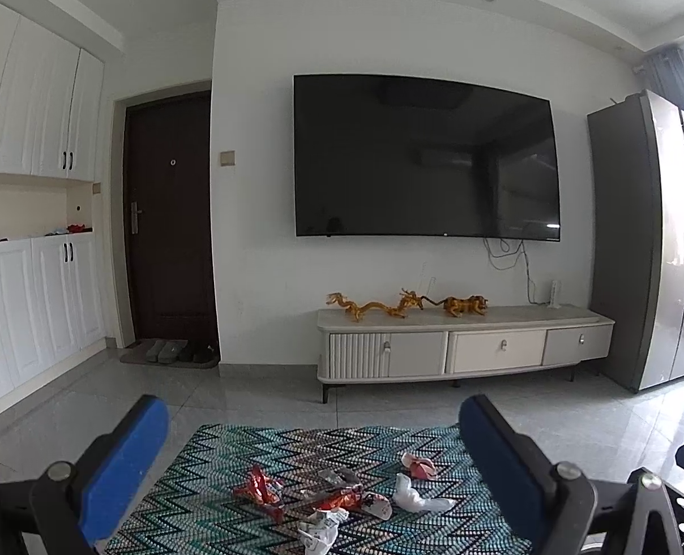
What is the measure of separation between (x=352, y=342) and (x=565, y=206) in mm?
1596

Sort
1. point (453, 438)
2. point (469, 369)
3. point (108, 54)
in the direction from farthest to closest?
point (108, 54), point (469, 369), point (453, 438)

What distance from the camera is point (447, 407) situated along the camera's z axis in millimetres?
1578

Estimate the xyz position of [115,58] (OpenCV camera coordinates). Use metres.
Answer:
(-1.782, -1.836, 1.964)

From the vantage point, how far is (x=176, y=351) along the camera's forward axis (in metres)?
2.10

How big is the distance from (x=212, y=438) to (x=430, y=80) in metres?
1.93

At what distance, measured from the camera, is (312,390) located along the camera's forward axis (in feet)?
5.81

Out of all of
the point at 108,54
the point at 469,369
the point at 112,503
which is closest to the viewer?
the point at 112,503

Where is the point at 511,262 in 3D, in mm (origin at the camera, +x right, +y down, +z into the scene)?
(1009, -99, 1893)

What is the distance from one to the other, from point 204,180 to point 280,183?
913 mm

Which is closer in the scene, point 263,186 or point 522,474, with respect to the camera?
point 522,474

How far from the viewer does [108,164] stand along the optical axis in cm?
211.2

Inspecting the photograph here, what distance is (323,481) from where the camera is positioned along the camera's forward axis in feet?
1.63

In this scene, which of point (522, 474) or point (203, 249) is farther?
point (203, 249)

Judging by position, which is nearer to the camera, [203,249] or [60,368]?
[60,368]

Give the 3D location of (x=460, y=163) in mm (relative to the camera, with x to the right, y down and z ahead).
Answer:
(644, -618, 1737)

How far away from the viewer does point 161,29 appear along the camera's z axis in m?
1.93

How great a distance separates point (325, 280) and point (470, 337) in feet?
2.67

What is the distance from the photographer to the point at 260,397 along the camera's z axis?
1.68 m

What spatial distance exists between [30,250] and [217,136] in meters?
1.34

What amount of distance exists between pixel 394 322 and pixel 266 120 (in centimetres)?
126.5

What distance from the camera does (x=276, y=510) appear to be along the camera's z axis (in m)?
0.41

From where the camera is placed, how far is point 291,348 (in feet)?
6.25
